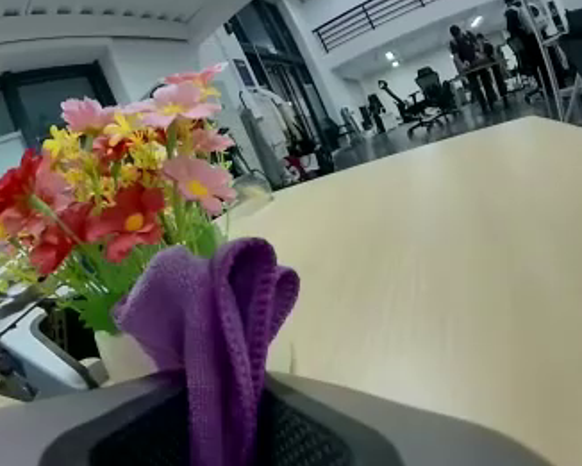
> What's the z-distance of the spot at (182, 63) from the camera (cm)? Tell me briefly.
280.9 centimeters, roughly.
> Depth to the spot at (363, 354), please. Answer in cm. Tell me briefly.
Somewhere near 17.7 centimeters.
> Please estimate how far the spot at (363, 354) lies from the spot at (427, 222). Answer in cm. Tell me briefly.
About 21.6 centimeters.
> From where this photo was taken, how far away is the spot at (257, 147) (cm)? Tell me briefly.
Estimated at 326.1 centimeters.
